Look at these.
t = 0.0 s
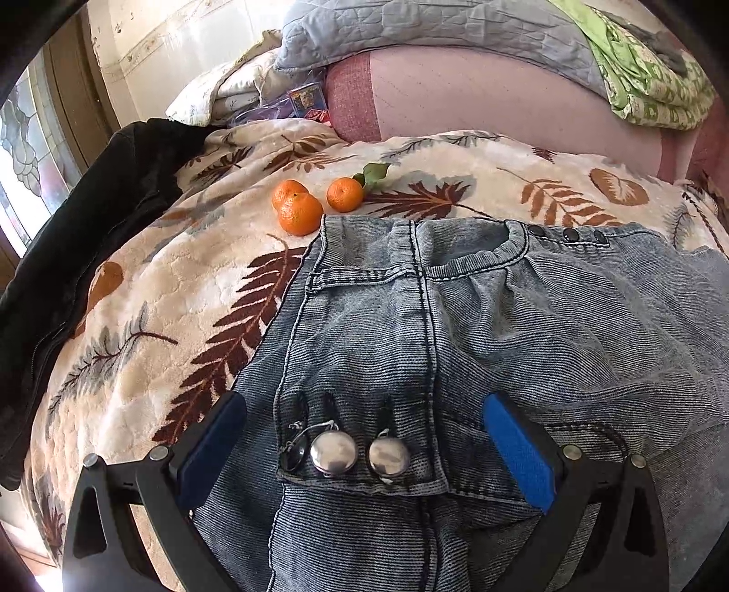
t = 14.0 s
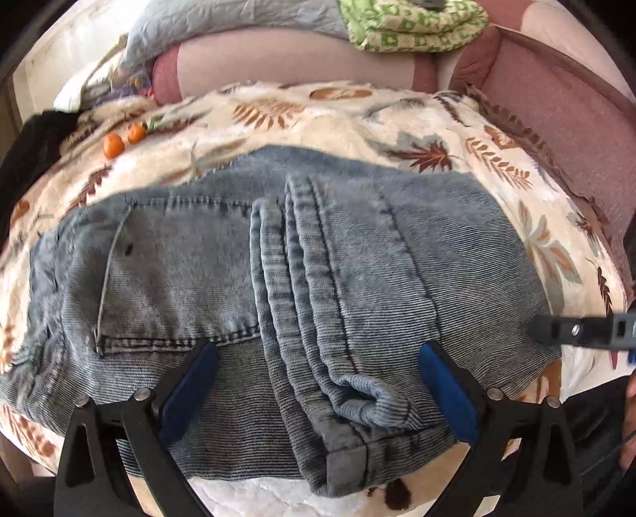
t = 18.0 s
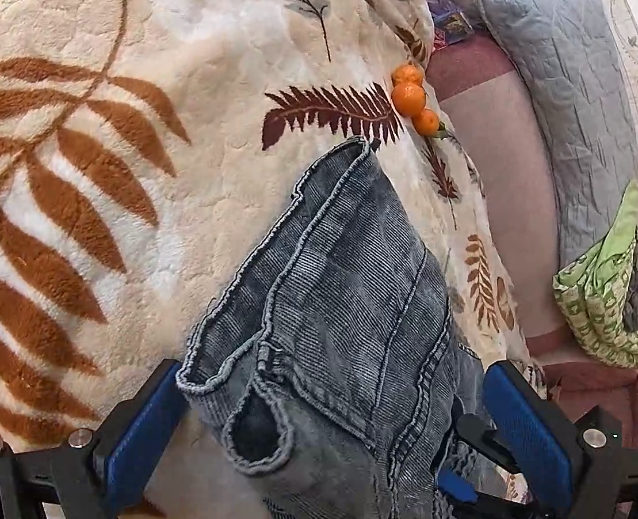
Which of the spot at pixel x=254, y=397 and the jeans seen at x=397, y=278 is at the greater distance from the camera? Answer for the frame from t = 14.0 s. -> the jeans seen at x=397, y=278
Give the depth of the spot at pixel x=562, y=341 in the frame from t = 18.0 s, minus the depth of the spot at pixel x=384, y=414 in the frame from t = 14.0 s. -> 694 millimeters
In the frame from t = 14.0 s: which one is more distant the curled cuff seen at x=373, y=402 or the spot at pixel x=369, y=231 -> the spot at pixel x=369, y=231
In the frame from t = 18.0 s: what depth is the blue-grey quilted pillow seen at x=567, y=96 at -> 493 millimeters
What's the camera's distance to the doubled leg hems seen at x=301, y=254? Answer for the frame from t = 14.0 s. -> 133 millimeters
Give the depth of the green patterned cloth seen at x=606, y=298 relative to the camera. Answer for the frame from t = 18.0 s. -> 550 millimeters
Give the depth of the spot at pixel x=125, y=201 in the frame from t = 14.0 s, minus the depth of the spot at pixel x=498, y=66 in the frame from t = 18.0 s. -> -407 millimeters
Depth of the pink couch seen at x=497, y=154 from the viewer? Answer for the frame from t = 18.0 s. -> 607 millimeters
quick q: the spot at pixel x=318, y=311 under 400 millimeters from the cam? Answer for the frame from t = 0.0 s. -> yes
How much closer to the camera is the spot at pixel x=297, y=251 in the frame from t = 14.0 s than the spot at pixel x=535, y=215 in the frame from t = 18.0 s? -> 503 millimeters
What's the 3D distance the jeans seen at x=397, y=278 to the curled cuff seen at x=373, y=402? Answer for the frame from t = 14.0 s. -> 68 millimeters
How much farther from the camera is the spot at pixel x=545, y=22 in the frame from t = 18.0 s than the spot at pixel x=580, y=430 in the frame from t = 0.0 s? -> 361 millimeters
